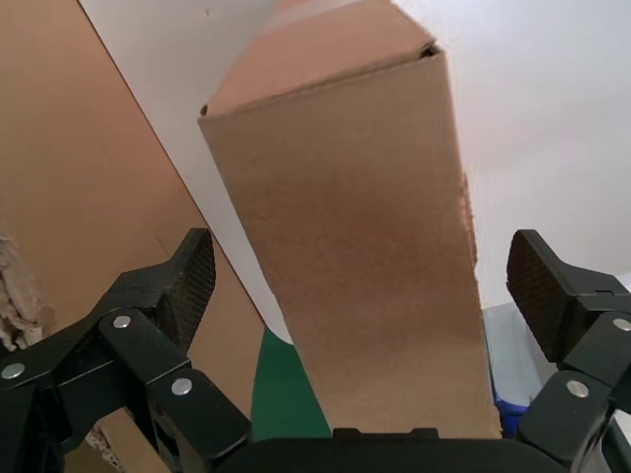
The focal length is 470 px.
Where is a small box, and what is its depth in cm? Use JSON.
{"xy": [352, 227], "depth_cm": 10.8}
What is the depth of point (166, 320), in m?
0.12
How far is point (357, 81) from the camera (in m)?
0.09
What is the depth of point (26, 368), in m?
0.09
